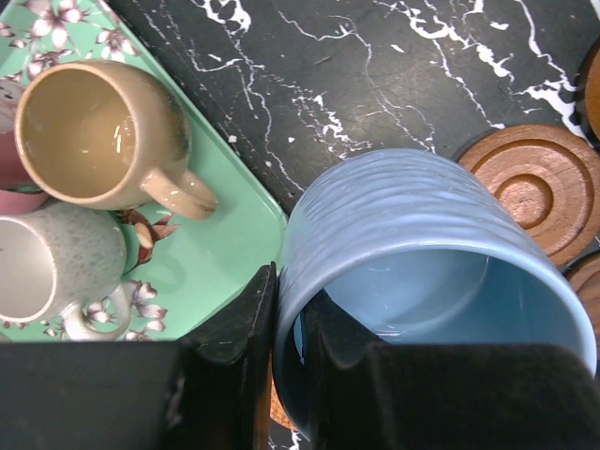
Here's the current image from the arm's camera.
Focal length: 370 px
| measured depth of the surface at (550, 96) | 25.6 centimetres |
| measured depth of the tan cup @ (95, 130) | 28.1 centimetres |
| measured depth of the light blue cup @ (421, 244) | 8.9 centimetres |
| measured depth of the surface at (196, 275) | 32.7 centimetres |
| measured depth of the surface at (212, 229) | 31.5 centimetres |
